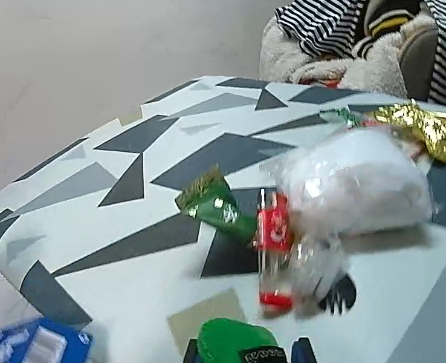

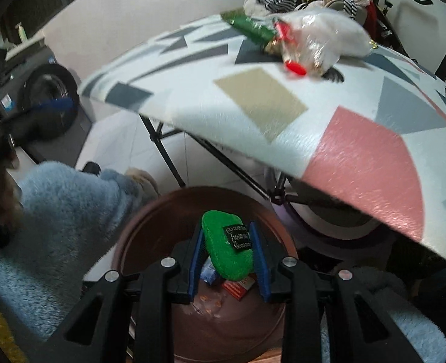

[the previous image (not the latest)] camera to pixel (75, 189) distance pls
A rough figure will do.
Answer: Roughly 45 centimetres
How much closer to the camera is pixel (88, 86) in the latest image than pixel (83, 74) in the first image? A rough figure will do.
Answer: 89 centimetres
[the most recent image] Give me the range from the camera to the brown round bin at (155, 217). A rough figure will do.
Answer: Roughly 28 centimetres
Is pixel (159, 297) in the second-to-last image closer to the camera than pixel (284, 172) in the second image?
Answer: Nope
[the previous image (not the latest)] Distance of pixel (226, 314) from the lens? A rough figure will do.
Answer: Roughly 23 centimetres
